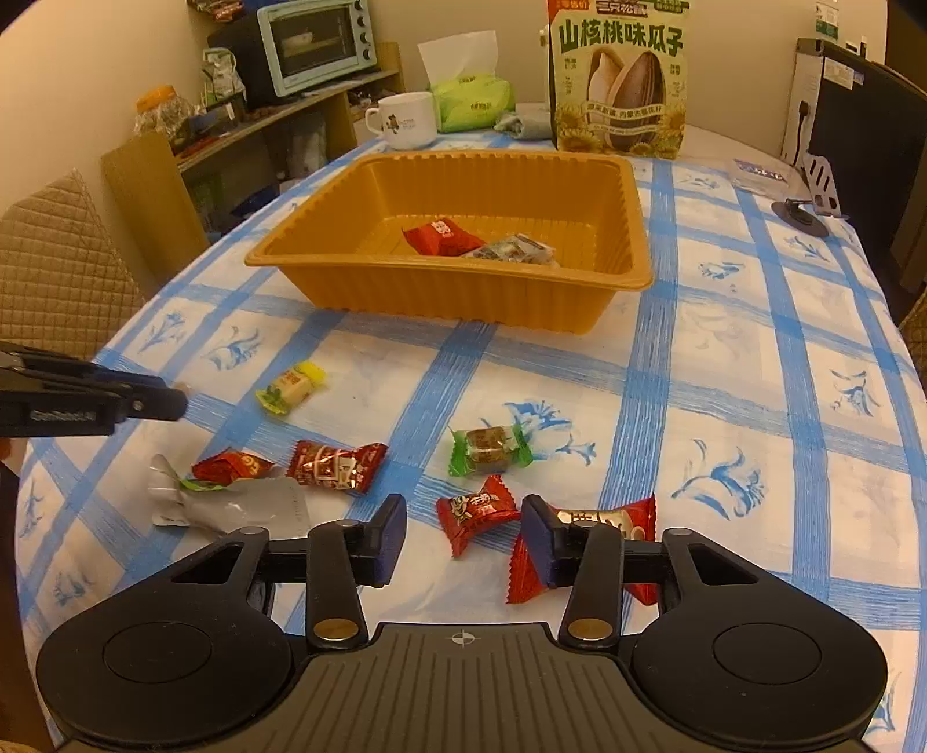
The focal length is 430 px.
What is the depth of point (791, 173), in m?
0.510
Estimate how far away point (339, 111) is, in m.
1.036
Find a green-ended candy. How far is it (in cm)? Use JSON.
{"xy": [490, 449], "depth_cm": 21.9}
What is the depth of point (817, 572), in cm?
16.0
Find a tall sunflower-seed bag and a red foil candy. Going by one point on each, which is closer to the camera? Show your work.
Tall sunflower-seed bag: at (620, 79), depth: about 42.3 cm
Red foil candy: at (335, 465), depth: about 22.0 cm
Depths: 22.0 < 42.3
Answer: red foil candy
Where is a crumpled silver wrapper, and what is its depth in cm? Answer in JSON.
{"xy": [231, 507], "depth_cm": 20.2}
